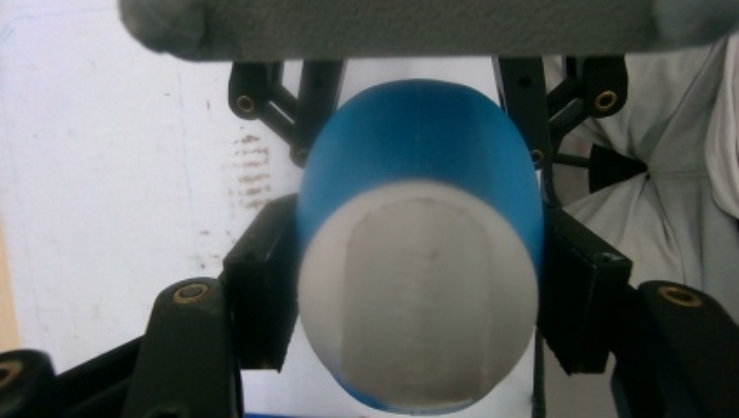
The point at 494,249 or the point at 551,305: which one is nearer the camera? point at 494,249
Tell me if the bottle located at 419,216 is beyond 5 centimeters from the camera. Yes
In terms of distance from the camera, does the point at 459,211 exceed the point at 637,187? No
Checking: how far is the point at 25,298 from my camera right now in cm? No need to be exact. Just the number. 38
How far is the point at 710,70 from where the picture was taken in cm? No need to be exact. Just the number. 36
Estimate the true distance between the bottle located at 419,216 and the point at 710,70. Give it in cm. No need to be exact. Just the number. 46
